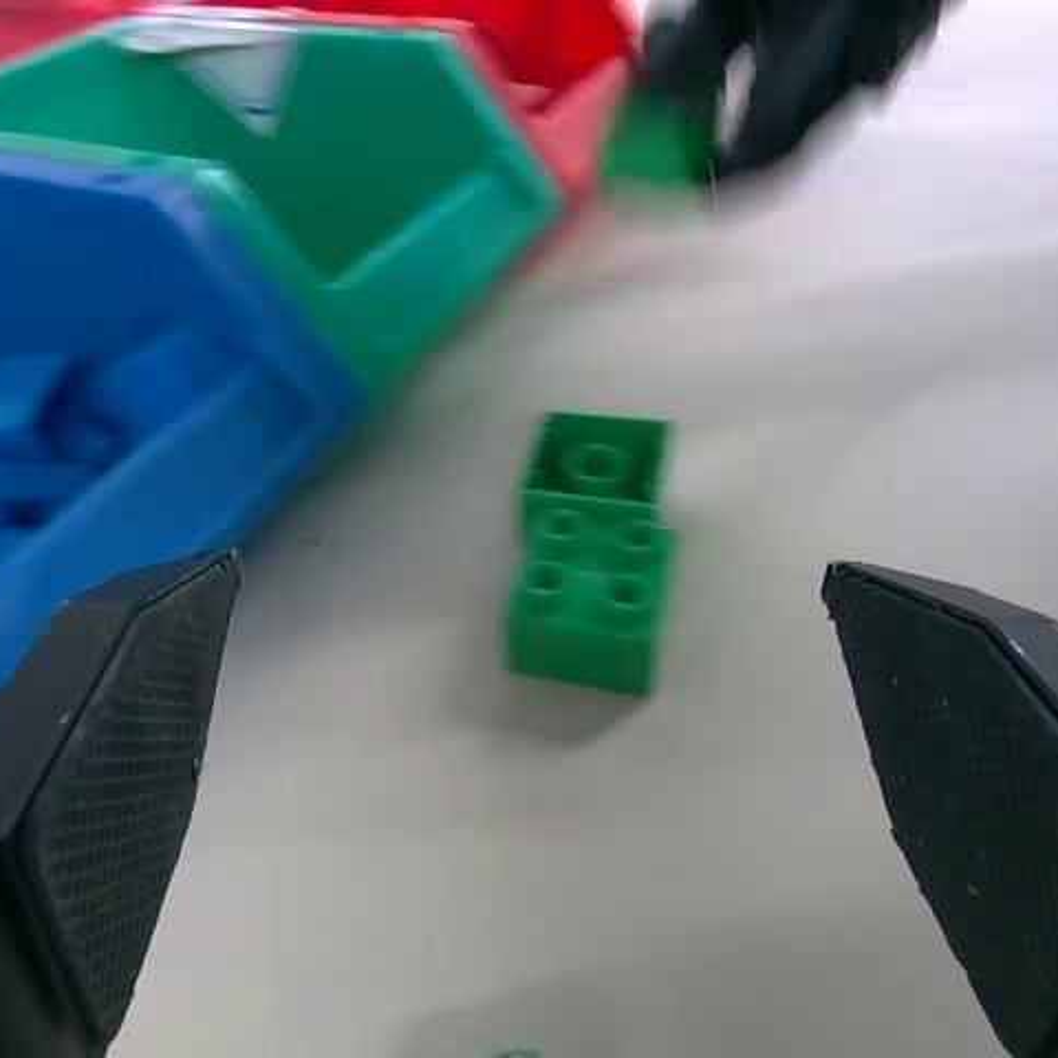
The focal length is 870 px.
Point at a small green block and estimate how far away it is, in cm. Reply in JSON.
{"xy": [598, 463], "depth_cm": 21.3}
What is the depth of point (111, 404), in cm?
22.1
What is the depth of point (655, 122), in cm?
20.5
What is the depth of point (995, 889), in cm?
7.0
